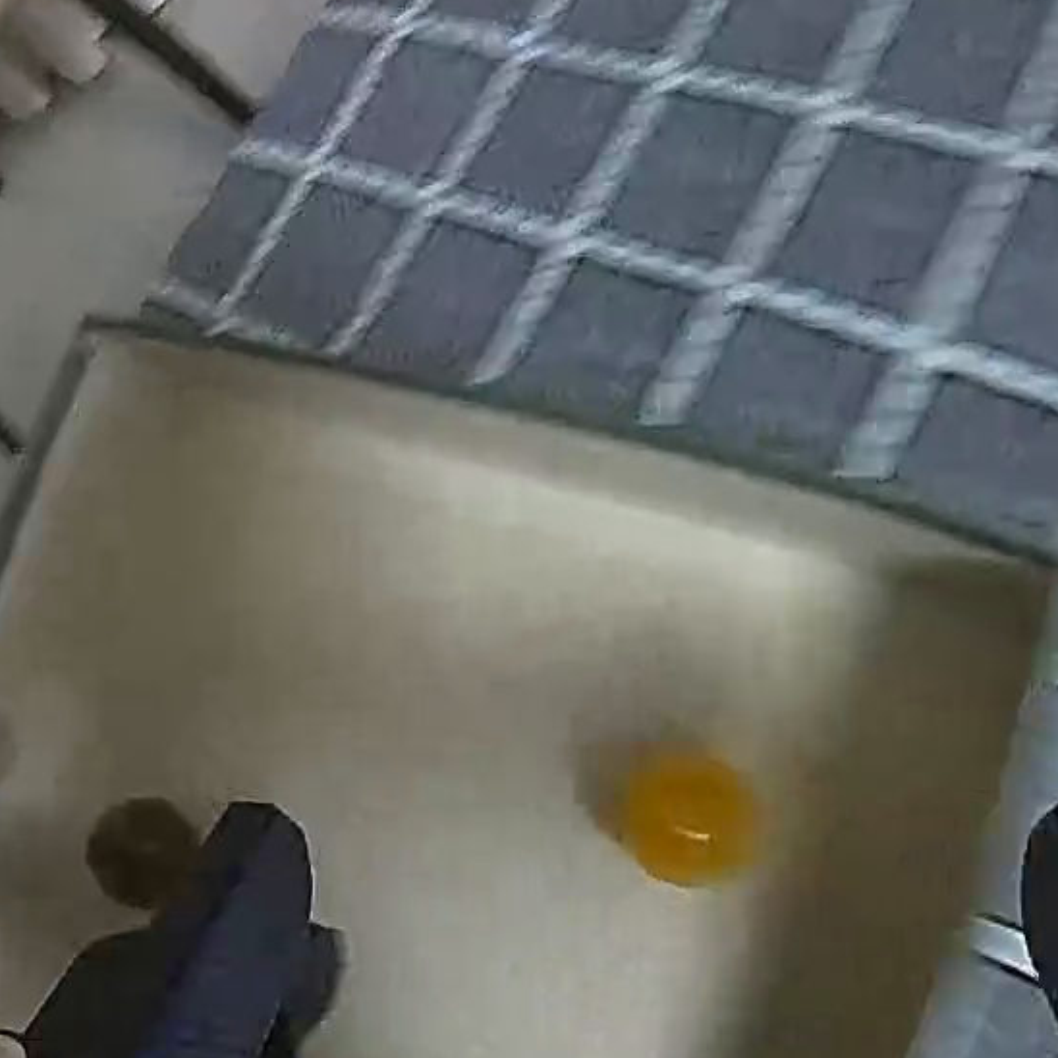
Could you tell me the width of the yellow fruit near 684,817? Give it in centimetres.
2.4 centimetres.
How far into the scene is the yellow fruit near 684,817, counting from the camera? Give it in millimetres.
175 millimetres.
